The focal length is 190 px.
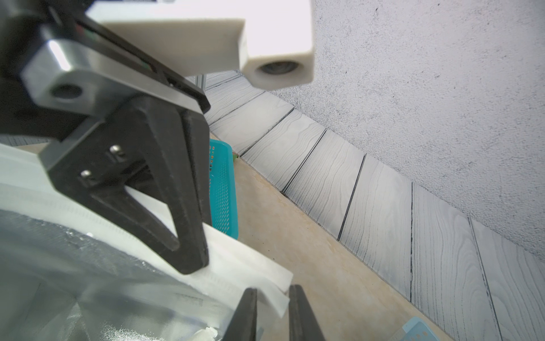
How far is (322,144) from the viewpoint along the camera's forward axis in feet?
1.794

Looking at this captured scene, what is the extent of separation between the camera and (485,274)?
0.399 metres

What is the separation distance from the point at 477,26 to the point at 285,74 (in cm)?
46.5

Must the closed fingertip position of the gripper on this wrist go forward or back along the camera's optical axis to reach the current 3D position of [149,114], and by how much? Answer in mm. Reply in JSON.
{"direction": "back", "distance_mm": 21}

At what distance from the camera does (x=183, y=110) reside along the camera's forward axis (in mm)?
93

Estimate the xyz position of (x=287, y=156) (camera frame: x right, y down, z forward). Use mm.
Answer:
(57, -75, 601)

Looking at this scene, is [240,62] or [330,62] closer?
[240,62]

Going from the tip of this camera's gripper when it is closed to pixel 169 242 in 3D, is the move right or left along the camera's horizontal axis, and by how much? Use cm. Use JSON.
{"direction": "left", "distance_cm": 5.2}

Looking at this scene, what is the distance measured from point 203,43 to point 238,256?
0.095 m

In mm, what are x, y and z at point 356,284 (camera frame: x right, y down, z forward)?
(214, 235, 474)

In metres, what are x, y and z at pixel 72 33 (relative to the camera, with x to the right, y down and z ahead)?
(-0.058, -0.041, 0.056)

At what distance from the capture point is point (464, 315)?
42.4cm

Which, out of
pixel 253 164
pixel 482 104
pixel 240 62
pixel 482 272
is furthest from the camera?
pixel 253 164

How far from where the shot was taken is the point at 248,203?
558mm

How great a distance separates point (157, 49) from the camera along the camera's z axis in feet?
0.269

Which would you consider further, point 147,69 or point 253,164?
point 253,164

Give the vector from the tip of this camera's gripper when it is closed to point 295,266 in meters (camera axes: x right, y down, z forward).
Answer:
(0.061, 0.138, 0.361)

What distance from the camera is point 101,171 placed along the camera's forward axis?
8.6 centimetres

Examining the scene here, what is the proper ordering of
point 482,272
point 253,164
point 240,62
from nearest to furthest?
point 240,62 → point 482,272 → point 253,164

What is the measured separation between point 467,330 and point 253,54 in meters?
0.669

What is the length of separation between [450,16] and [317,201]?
443 mm

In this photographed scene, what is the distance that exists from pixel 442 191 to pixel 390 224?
0.417 feet

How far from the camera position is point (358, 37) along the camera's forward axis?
16.80 inches

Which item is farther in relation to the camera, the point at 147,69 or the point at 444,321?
the point at 444,321

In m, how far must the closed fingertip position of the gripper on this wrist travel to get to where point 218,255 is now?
0.032

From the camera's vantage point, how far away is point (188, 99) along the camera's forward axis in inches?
3.97

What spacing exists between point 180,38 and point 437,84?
491 mm
